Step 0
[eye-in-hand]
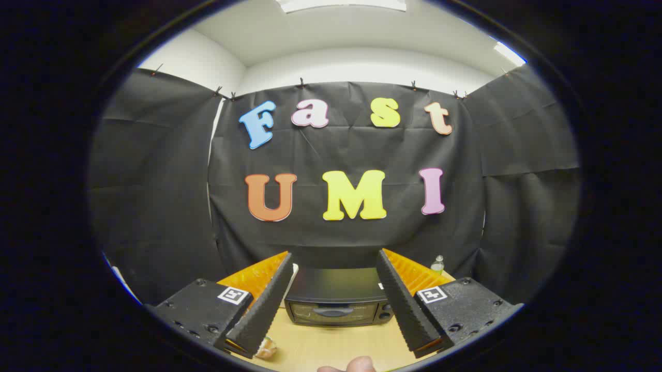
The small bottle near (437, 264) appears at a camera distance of 23.3 in.
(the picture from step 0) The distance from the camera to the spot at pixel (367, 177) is 38.3 in.
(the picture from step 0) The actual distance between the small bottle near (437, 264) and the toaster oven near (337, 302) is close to 20.5 in.
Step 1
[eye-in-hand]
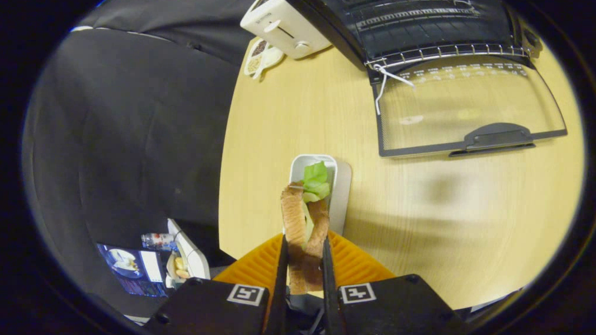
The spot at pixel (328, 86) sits 13.2 in from the camera.
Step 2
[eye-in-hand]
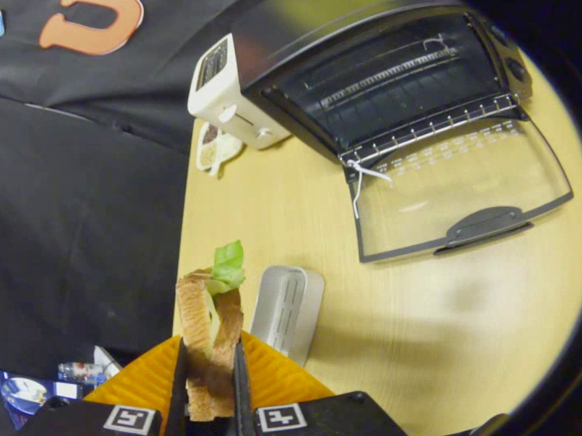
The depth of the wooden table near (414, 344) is 9.4 in.
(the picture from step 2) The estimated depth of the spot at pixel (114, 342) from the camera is 28.3 in.
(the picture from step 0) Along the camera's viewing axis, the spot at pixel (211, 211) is 36.6 in out.
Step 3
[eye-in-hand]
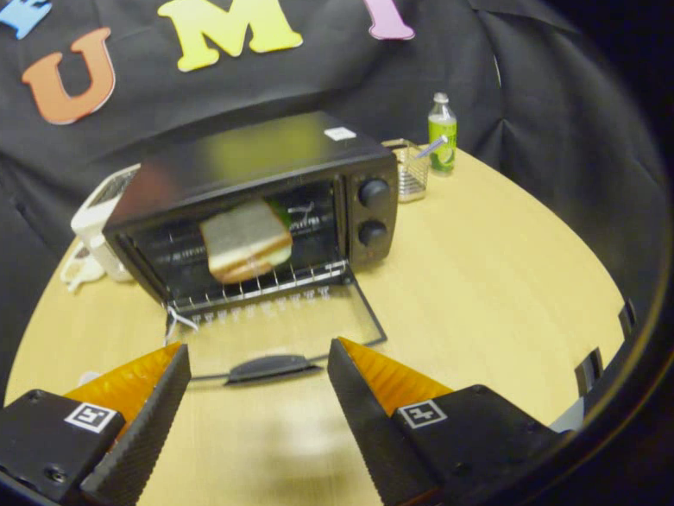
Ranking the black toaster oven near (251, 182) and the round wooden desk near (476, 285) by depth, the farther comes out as the round wooden desk.
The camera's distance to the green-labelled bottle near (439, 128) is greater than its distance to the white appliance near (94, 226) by 9.3 in.
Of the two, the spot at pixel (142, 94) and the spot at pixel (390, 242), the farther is the spot at pixel (142, 94).
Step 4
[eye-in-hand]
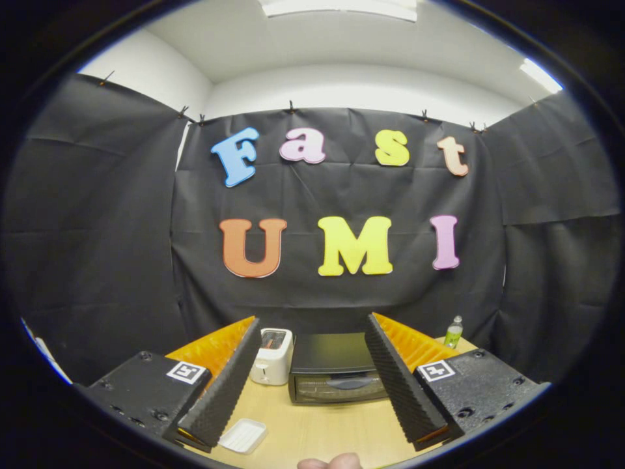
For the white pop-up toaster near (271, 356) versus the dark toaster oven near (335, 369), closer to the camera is the dark toaster oven.
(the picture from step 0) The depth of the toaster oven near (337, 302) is 15.2 in.
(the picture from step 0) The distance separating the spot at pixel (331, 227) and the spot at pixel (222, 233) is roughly 30.9 in.
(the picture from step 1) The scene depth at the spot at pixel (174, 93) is 27.6 in.
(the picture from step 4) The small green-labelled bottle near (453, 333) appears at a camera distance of 24.2 in.
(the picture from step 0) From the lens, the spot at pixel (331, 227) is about 37.3 in away.
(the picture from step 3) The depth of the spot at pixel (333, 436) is 9.1 in.
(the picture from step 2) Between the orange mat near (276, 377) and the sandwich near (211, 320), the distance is 2.0 in.
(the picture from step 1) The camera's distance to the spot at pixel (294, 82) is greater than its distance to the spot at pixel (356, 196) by 5.3 in.
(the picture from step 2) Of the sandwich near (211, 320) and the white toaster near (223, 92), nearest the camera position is the sandwich.
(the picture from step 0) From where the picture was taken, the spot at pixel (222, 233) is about 36.5 in away.
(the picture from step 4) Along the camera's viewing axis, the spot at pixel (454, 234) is 39.0 in out.
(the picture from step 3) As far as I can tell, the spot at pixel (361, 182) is 11.5 in from the camera.
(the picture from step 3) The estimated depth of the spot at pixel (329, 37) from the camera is 23.3 in.
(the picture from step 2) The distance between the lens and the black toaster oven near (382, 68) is 8.2 in.
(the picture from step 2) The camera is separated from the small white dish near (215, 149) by 23.7 in.
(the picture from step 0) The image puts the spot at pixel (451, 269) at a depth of 35.1 in.
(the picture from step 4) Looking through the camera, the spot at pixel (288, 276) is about 39.7 in away.
